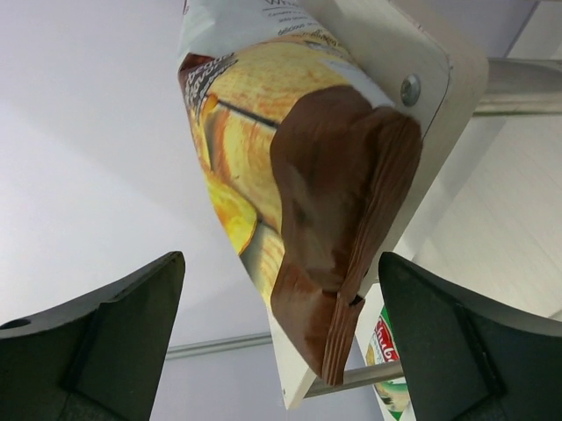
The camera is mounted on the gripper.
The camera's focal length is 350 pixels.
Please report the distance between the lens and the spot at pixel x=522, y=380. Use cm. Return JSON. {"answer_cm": 6.1}
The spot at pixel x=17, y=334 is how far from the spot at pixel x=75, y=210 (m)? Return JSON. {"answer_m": 0.575}
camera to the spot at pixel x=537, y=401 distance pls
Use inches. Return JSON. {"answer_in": 2.4}
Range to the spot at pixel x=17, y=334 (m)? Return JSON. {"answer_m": 0.063}
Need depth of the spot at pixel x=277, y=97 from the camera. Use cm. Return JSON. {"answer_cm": 11.9}
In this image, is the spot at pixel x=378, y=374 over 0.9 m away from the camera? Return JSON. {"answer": false}
